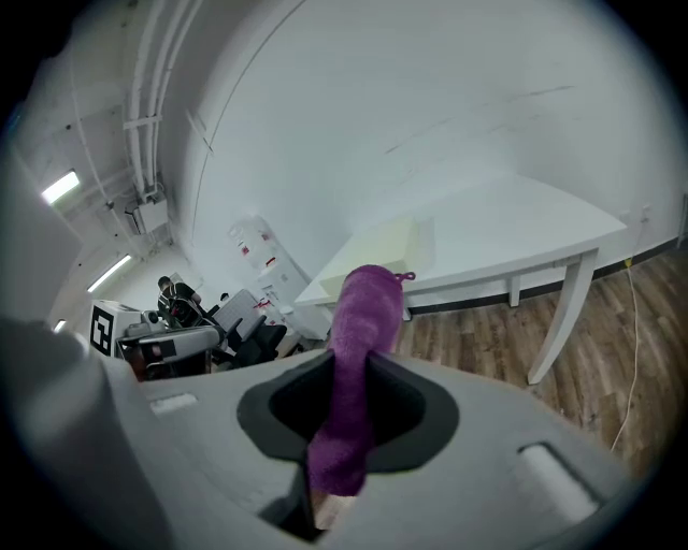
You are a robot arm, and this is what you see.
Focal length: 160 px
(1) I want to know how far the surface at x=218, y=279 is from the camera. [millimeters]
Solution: 2924
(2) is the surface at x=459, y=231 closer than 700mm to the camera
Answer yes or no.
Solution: yes
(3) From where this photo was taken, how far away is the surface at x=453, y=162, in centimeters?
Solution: 58.5
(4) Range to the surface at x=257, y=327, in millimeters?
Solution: 1042
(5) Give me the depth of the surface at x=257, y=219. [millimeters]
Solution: 1338
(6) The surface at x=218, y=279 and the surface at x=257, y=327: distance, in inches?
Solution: 109.3
